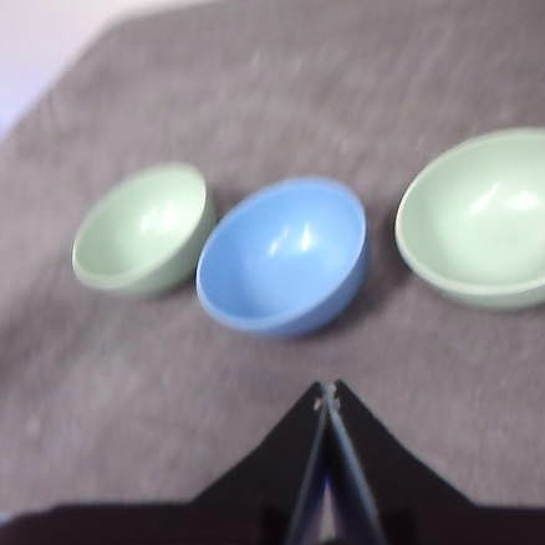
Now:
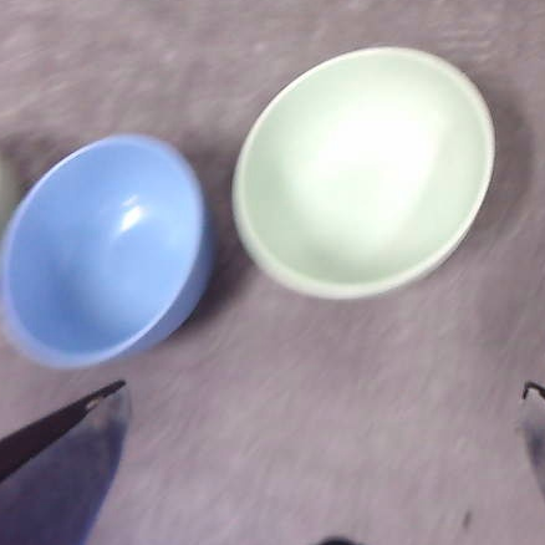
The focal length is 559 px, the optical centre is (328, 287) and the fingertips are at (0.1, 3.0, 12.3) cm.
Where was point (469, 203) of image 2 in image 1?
out of view
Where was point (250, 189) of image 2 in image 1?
[406, 221]
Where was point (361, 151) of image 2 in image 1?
[500, 209]
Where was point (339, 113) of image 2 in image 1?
[485, 178]
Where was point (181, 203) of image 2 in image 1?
[346, 227]
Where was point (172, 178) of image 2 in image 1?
[344, 211]
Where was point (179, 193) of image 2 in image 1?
[347, 223]
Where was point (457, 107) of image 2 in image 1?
out of view
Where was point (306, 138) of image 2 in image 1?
[456, 194]
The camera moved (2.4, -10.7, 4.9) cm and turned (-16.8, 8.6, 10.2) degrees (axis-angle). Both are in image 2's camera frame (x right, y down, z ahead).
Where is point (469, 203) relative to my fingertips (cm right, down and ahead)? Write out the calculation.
Same point in image 1: out of view, so can't triangulate
Estimated depth ~ 27.0 cm
Right of the camera = (x - centre x) * depth / focal length = (469 - 328) * 27.0 / 559 = 6.8 cm
Down from the camera = (y - centre y) * depth / focal length = (203 - 287) * 27.0 / 559 = -4.1 cm
From the fingertips = (right, down, depth) - fingertips = (6.8, -4.1, 27.0) - (0.1, 3.0, 12.3) = (6.7, -7.1, 14.7) cm
Would the fingertips close on that exact spot? no
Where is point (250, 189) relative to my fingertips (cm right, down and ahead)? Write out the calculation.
Same point in image 1: (406, 221)
Lens distortion: small
Without the rotation = (406, 221) rotated by (16.8, -8.6, -10.2) degrees = (295, 39)
Parallax in y = 39 - 189 = -150 px
Pixels from centre = 39 - 287 = -248 px
Depth = (focal length * move down - pixels from centre * move ahead) / parallax = (559 * (-10.7) - (-248) * 4.9) / (-150) = (-5981.3 - (-1215.2)) / (-150) = -4766.1 / (-150) = 31.8 cm
Right of the camera = (x - centre x) * depth / focal length = (250 - 328) * 31.8 / 559 = -4.4 cm
Down from the camera = (y - centre y) * depth / focal length = (189 - 287) * 31.8 / 559 = -5.6 cm
From the fingertips = (right, down, depth) - fingertips = (-4.4, -5.6, 31.8) - (0.1, 3.0, 12.3) = (-4.5, -8.6, 19.5) cm
Would the fingertips close on that exact spot? no
